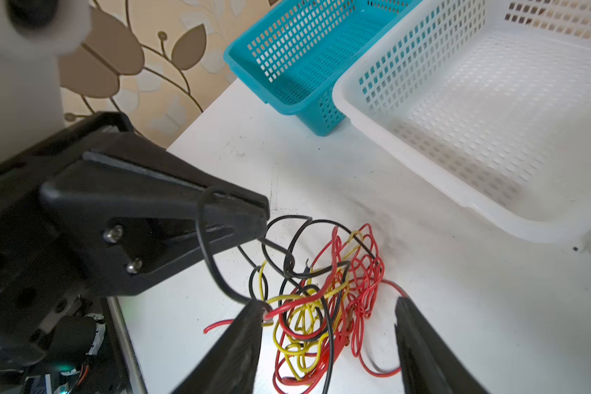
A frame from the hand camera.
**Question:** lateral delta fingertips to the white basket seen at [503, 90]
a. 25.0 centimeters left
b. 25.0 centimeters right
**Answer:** b

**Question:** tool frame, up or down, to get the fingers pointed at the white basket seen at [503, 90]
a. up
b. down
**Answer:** a

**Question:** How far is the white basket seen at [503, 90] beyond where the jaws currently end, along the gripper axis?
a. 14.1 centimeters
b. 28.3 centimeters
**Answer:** b

